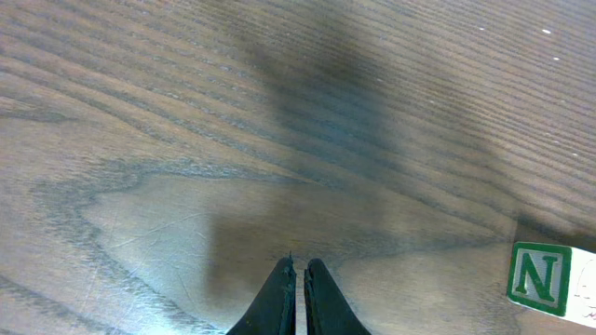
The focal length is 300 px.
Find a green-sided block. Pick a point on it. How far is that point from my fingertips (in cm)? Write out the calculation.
Where the fingertips would meet: pixel (297, 275), depth: about 9.5 cm
Green-sided block: pixel (551, 287), depth: about 13.0 cm
Forward = object depth - fingertip depth = 13.0 - 9.5 = 3.5 cm
Right of the fingertips: about 11.0 cm
Down from the fingertips: about 1.8 cm
Distance = sqrt(forward^2 + right^2 + down^2) = sqrt(3.5^2 + 11.0^2 + 1.8^2) = 11.7 cm
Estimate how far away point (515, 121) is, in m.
0.167
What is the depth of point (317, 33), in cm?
15.5
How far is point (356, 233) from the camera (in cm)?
14.3
